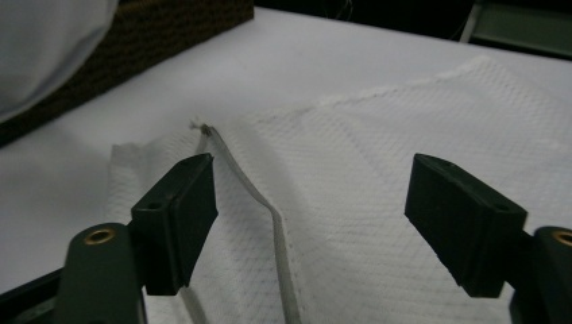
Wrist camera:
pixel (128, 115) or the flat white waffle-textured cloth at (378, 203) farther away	Pixel (128, 115).
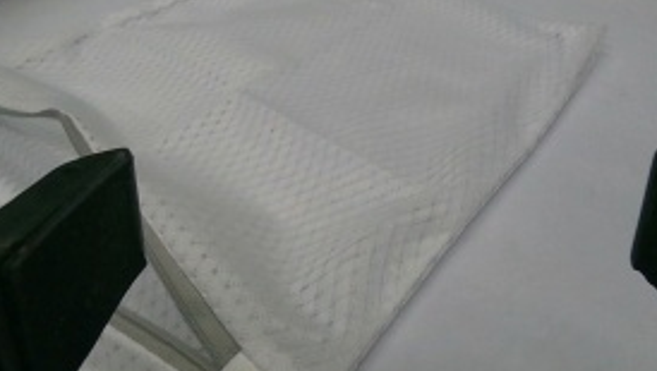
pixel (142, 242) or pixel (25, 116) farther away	Pixel (25, 116).
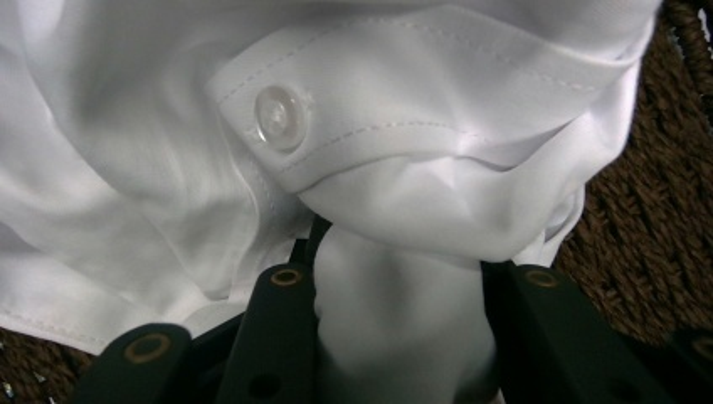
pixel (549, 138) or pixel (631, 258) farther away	Pixel (631, 258).
